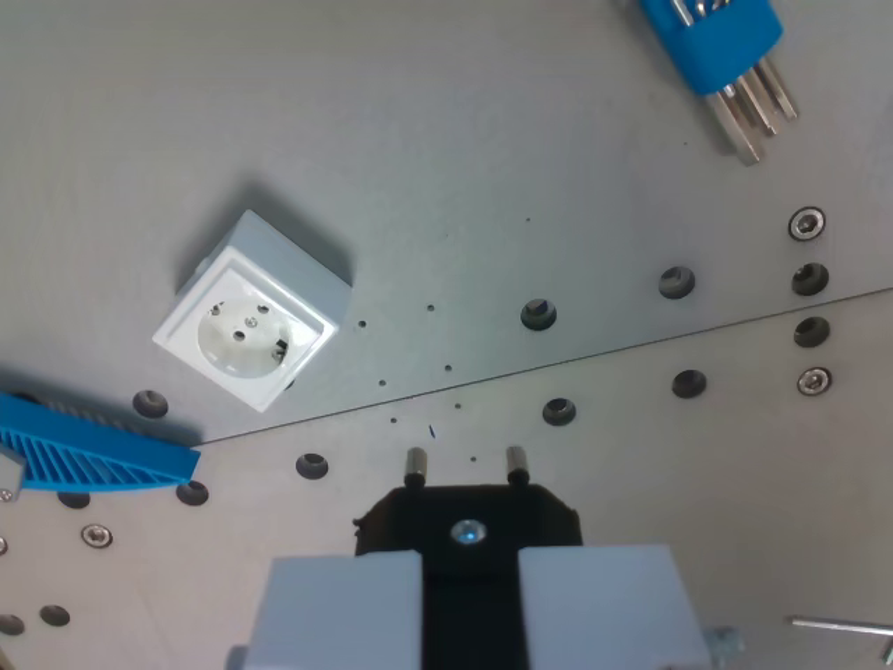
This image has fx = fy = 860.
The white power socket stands 0.05 m high.
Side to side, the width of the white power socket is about 0.06 m.
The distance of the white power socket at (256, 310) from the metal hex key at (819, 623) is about 0.39 m.
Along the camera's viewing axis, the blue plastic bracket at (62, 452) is 0.43 m out.
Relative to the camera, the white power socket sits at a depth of 0.39 m.
